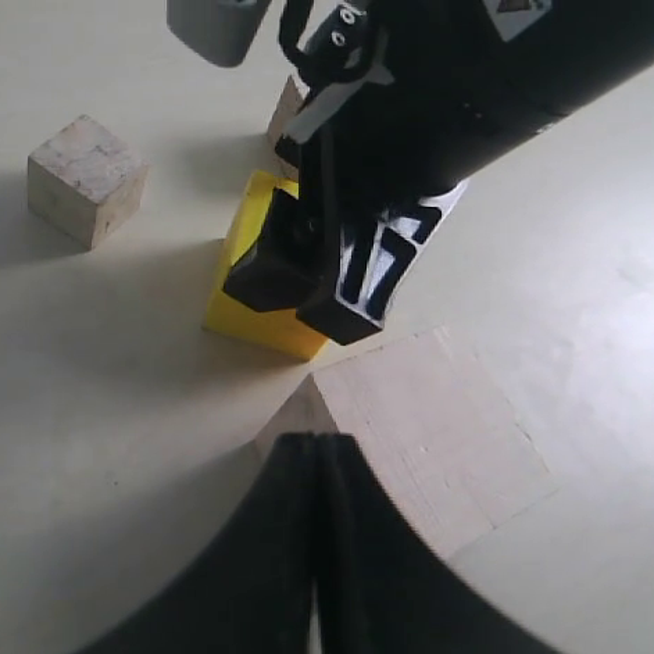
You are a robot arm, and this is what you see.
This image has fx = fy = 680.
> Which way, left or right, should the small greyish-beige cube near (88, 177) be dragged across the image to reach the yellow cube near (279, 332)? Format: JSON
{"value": "right"}
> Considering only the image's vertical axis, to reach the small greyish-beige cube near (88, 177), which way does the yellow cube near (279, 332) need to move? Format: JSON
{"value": "up"}
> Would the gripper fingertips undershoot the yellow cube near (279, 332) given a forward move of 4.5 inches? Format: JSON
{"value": true}
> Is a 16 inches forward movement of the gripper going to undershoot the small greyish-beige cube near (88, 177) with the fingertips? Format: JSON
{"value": false}
